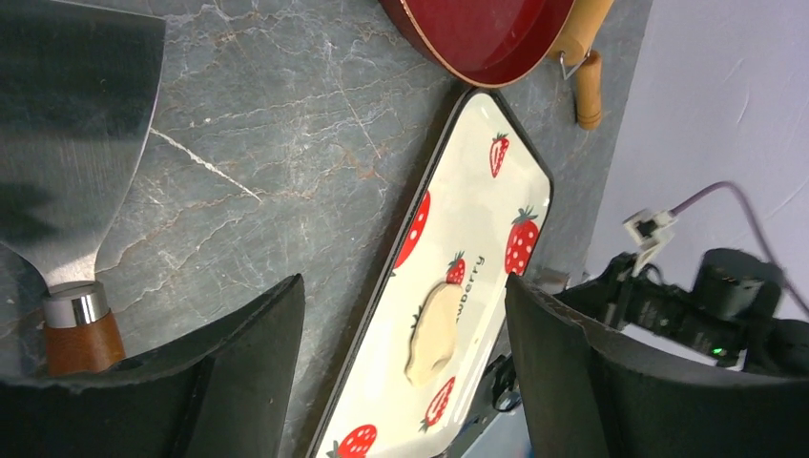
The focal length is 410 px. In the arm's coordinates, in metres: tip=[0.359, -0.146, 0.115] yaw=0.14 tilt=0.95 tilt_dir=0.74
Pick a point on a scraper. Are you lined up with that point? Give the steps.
Scraper: pixel (79, 52)
Where the gripper would land if lowered straight down: (249, 213)
Gap right in the picture ≈ -0.055 m
Gap up in the picture ≈ 0.077 m
Picture right, in the arm's axes = (cos(yaw), sin(yaw)) = (cos(0.14), sin(0.14)) = (0.990, 0.140)
Picture up, in the arm's axes = (-sin(yaw), cos(yaw)) = (-0.140, 0.990)
Move = gap right × picture right + gap up × picture up = -0.055 × (0.990, 0.140) + 0.077 × (-0.140, 0.990) = (-0.065, 0.069) m
Target = tip + move = (0.359, -0.146) + (-0.065, 0.069) = (0.294, -0.077) m
Distance to move = √((-0.065)² + 0.069²) = 0.095 m
Lined up (within 0.02 m)? 0.095 ≥ 0.02, so no
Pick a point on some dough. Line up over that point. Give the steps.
Dough: pixel (433, 339)
Where the gripper would land if lowered straight down: (249, 213)
Gap right in the picture ≈ 0.162 m
Gap up in the picture ≈ -0.175 m
Picture right, in the arm's axes = (cos(yaw), sin(yaw)) = (cos(0.14), sin(0.14)) = (0.990, 0.140)
Picture up, in the arm's axes = (-sin(yaw), cos(yaw)) = (-0.140, 0.990)
Move = gap right × picture right + gap up × picture up = 0.162 × (0.990, 0.140) + (-0.175) × (-0.140, 0.990) = (0.185, -0.151) m
Target = tip + move = (0.359, -0.146) + (0.185, -0.151) = (0.544, -0.297) m
Distance to move = √(0.185² + (-0.151)²) = 0.239 m
Lined up to begin with (within 0.02 m)? 0.239 ≥ 0.02, so no
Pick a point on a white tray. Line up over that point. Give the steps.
White tray: pixel (388, 419)
Where the gripper would land if lowered straight down: (249, 213)
Gap right in the picture ≈ 0.106 m
Gap up in the picture ≈ -0.237 m
Picture right, in the arm's axes = (cos(yaw), sin(yaw)) = (cos(0.14), sin(0.14)) = (0.990, 0.140)
Picture up, in the arm's axes = (-sin(yaw), cos(yaw)) = (-0.140, 0.990)
Move = gap right × picture right + gap up × picture up = 0.106 × (0.990, 0.140) + (-0.237) × (-0.140, 0.990) = (0.138, -0.220) m
Target = tip + move = (0.359, -0.146) + (0.138, -0.220) = (0.497, -0.366) m
Distance to move = √(0.138² + (-0.220)²) = 0.260 m
Lined up to begin with (within 0.02 m)? 0.260 ≥ 0.02, so no
